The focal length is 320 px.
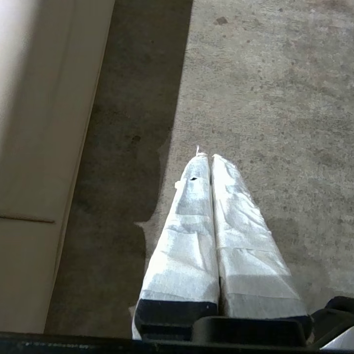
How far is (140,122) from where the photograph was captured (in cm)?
66.4

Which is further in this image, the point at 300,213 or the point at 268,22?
the point at 268,22

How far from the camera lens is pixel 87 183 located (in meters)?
0.632

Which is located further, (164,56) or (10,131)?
(164,56)

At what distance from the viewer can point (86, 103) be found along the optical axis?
451 millimetres

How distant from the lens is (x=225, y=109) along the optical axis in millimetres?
678

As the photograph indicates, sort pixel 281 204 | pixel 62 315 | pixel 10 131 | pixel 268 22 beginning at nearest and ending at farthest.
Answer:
pixel 10 131 → pixel 62 315 → pixel 281 204 → pixel 268 22

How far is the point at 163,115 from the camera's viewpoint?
0.669m

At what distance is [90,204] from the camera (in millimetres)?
626

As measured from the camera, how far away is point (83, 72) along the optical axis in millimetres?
402

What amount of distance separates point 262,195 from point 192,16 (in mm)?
423

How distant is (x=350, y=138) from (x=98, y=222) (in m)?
0.552

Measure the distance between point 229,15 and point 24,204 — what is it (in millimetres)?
621

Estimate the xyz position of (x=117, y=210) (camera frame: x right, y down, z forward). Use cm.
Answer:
(-11.8, 6.6, 62.8)

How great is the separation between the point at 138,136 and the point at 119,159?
6.0 cm

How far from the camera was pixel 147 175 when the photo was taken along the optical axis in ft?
2.113

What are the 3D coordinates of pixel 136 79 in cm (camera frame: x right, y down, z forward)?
(-8.5, -20.5, 68.0)

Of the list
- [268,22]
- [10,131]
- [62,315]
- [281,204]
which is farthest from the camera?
[268,22]

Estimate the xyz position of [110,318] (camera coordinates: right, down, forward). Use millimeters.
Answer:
(-125, 265, 591)

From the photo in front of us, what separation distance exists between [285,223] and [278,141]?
17.1 cm

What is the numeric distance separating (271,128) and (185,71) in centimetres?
22.0

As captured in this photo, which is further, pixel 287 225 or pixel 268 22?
pixel 268 22

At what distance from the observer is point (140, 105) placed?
670 millimetres
